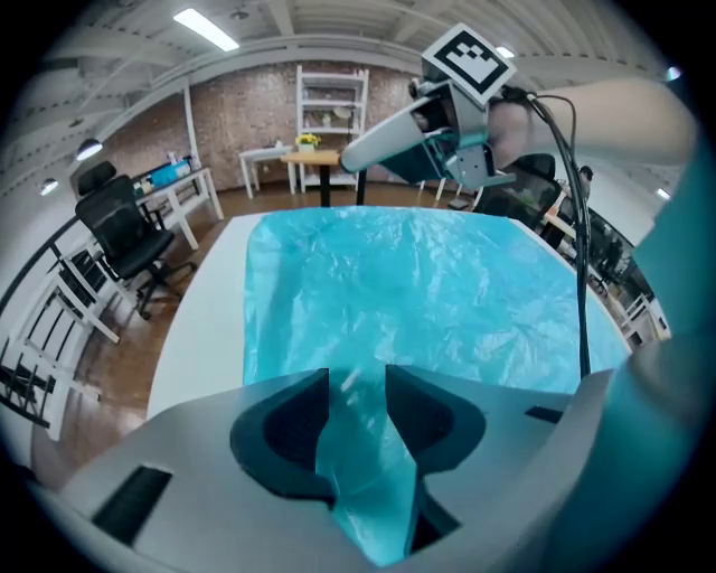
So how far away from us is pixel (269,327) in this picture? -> 121 millimetres
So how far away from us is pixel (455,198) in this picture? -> 3300 millimetres
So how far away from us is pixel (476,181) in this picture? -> 135 millimetres
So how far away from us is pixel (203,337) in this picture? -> 114 millimetres
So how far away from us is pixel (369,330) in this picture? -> 133 millimetres
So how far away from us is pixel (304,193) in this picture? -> 2617 millimetres
